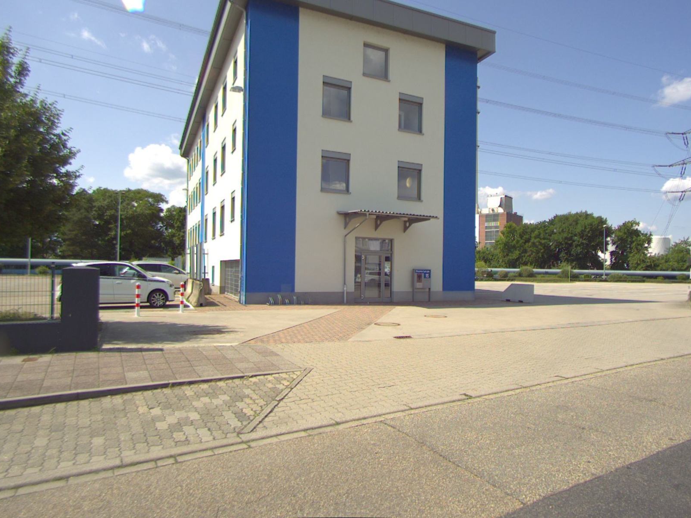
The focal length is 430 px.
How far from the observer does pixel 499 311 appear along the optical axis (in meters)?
14.2

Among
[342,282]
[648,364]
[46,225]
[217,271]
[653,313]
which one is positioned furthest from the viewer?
[217,271]

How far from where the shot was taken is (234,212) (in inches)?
710

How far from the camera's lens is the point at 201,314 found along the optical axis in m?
11.7

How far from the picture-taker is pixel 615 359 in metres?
7.51

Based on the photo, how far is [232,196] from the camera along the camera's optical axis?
60.7 ft

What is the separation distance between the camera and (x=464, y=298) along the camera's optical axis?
777 inches

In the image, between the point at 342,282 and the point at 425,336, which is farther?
the point at 342,282

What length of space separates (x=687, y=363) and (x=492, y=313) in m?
6.70

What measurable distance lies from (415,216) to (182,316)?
1070 cm

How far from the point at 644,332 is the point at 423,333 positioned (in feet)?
18.7

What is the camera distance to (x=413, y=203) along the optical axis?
64.8 feet

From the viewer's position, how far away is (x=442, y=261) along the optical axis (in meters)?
20.5

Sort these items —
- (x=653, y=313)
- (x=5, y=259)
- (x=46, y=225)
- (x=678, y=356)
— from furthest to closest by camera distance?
(x=5, y=259)
(x=653, y=313)
(x=46, y=225)
(x=678, y=356)

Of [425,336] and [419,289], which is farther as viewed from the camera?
[419,289]

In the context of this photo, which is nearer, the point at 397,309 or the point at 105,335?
the point at 105,335

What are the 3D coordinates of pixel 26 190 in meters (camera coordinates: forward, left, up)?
(8.40, 6.29, 1.30)

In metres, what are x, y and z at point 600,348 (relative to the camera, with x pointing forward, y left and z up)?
(8.40, -5.05, -1.70)

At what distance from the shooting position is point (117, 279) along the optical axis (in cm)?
1403

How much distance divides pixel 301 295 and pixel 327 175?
19.3 feet

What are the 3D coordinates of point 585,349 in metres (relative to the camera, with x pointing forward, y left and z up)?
(8.26, -4.66, -1.70)

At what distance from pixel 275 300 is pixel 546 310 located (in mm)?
9759

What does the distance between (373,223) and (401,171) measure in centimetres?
438
